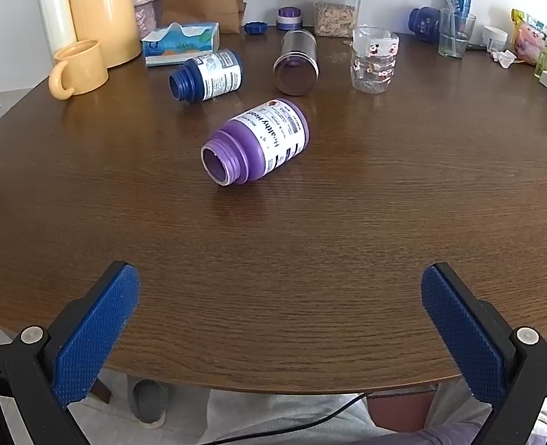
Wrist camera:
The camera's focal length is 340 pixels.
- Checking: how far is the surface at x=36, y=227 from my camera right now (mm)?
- 286 mm
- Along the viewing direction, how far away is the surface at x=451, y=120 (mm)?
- 412 mm
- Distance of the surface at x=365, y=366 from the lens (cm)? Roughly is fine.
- 21 cm
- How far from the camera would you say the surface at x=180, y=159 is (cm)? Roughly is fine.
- 36 cm
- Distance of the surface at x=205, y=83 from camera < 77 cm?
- yes
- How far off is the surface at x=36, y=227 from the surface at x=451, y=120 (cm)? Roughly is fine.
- 54 cm
